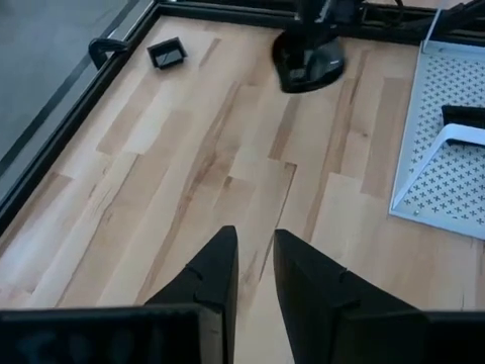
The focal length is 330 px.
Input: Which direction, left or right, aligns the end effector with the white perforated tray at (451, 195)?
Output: Right
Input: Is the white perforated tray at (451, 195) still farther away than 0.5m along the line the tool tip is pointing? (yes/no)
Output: No
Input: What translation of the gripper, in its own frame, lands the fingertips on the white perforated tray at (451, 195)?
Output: Right 0.263m, then down 0.093m, then forward 0.275m
